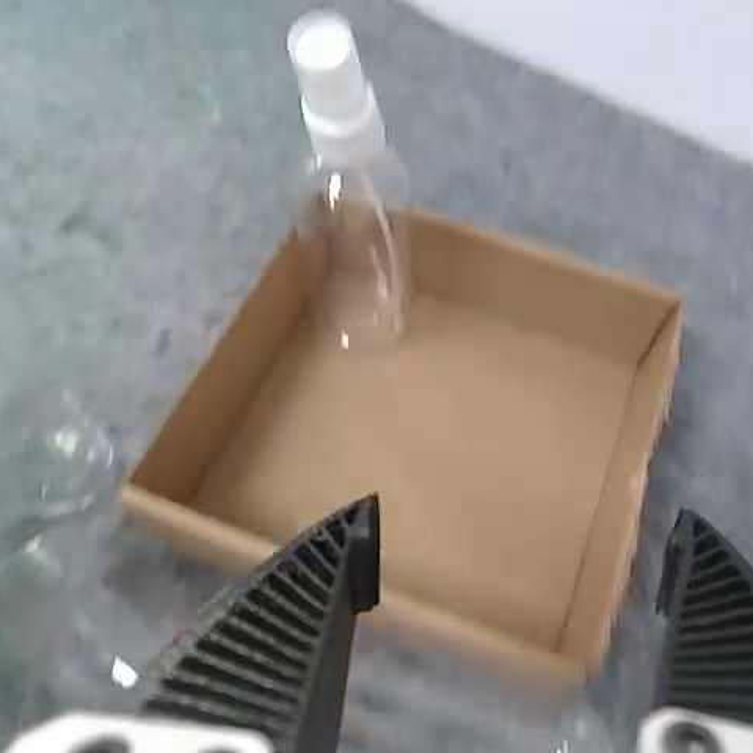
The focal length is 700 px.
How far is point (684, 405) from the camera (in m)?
0.331
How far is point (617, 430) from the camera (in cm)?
31.5
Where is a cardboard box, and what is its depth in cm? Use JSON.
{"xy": [502, 430], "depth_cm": 30.8}
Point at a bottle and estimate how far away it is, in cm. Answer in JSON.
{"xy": [356, 192], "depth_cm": 25.0}
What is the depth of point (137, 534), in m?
0.268
